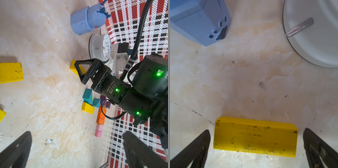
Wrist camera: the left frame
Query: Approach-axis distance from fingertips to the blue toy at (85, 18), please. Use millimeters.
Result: ~239 millimeters.
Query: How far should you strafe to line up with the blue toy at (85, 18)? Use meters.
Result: Right: 0.023 meters.
